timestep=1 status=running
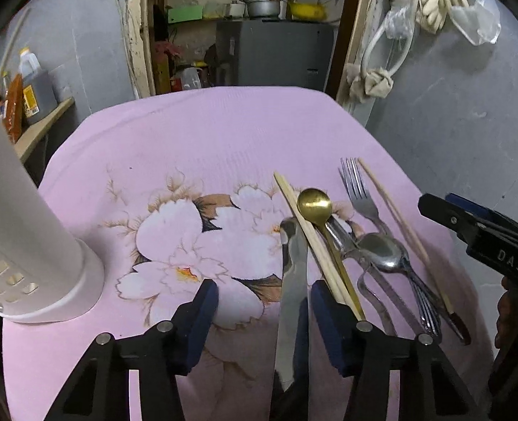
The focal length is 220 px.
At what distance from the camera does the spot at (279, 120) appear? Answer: 26.1 centimeters
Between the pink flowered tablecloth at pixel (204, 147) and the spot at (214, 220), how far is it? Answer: 9.4 centimeters
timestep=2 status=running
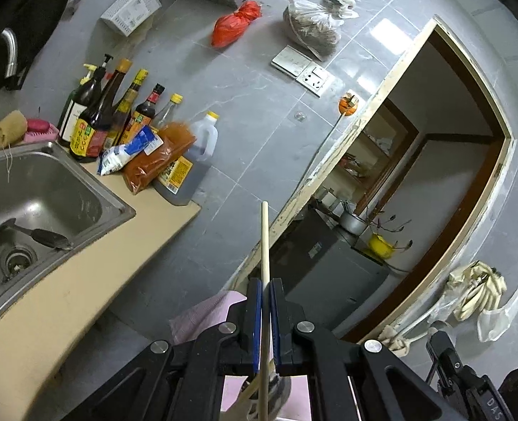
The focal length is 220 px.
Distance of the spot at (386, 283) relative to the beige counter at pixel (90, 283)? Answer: 138.1 centimeters
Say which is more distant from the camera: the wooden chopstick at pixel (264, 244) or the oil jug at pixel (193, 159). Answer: the oil jug
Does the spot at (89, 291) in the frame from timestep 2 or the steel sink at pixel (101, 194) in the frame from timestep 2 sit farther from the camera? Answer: the steel sink at pixel (101, 194) in the frame from timestep 2
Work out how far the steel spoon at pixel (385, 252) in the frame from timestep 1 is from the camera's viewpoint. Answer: 14.6 centimeters
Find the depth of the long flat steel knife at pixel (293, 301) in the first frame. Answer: 12.1 centimeters
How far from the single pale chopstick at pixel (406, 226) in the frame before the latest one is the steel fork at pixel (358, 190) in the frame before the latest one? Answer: 5.8 centimeters
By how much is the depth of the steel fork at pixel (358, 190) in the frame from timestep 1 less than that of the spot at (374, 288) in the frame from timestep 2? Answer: 94.4 centimeters
